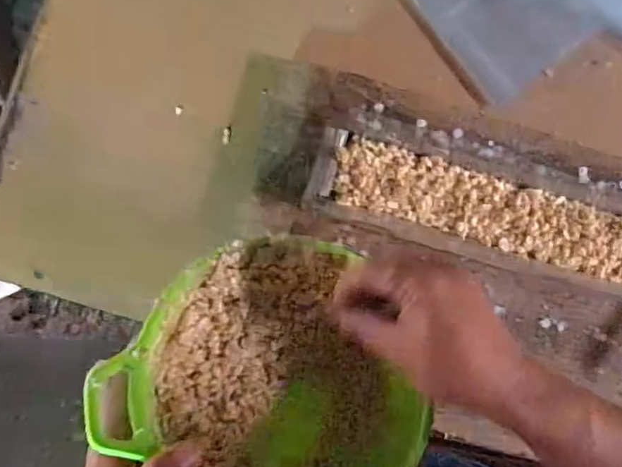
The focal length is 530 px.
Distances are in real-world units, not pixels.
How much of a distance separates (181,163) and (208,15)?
6.86 inches

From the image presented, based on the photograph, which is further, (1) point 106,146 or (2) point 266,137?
(1) point 106,146

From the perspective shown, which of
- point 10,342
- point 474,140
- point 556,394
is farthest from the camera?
point 10,342

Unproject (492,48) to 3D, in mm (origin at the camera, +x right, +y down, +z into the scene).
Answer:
(198, -201, 564)

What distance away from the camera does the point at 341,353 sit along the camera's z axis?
46.7 cm

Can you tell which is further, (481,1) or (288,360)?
(481,1)

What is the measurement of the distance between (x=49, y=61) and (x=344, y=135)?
31.6 cm

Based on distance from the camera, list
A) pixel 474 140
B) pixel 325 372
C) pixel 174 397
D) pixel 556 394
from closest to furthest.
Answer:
pixel 556 394, pixel 174 397, pixel 325 372, pixel 474 140

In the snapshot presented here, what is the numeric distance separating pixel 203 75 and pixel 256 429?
421 millimetres

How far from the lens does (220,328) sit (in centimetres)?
42.2

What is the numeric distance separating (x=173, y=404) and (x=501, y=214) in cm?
31.9

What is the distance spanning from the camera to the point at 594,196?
0.496 meters

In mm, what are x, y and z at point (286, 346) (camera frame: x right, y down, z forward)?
(-19, 93, 444)

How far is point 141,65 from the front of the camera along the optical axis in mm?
640

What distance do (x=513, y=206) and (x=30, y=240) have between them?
1.593ft

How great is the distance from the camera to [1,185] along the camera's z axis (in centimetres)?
58.3

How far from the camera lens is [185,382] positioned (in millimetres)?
418

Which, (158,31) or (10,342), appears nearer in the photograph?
(158,31)

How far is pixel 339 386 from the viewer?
45.7 centimetres

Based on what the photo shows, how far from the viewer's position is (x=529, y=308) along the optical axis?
0.506 m

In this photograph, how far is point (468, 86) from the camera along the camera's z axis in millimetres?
554

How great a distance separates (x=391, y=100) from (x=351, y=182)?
0.110 meters

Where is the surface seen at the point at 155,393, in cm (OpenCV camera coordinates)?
(-11.0, 11.6, 40.3)
